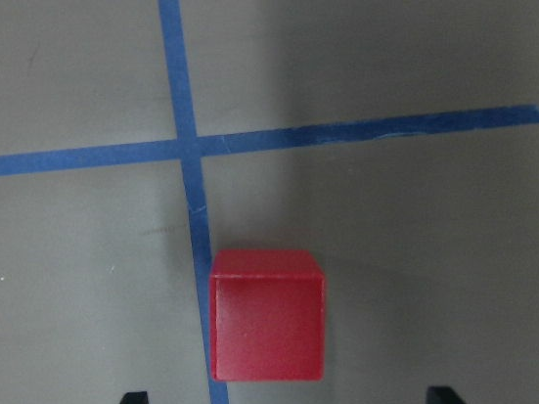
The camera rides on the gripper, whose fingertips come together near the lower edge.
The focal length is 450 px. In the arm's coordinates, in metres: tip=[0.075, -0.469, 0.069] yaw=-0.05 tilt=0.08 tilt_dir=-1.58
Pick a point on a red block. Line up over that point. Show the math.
Red block: pixel (266, 315)
Spot straight below the gripper: (279, 370)
Offset right in the image: about -0.005 m
Offset up in the image: about 0.023 m
Image right, in the arm's axes = (cos(yaw), sin(yaw)) = (cos(-0.05), sin(-0.05)) = (0.999, -0.050)
Image up, in the arm's axes = (-sin(yaw), cos(yaw)) = (0.050, 0.999)
Move = offset right * image right + offset up * image up = -0.005 * (0.999, -0.050) + 0.023 * (0.050, 0.999) = (-0.004, 0.023) m
Target = tip + move = (0.075, -0.469) + (-0.004, 0.023) = (0.071, -0.446) m
Length of the move = sqrt((-0.004)^2 + 0.023^2) = 0.023 m
Lined up before moving (within 0.02 m)? 0.023 >= 0.02, so no
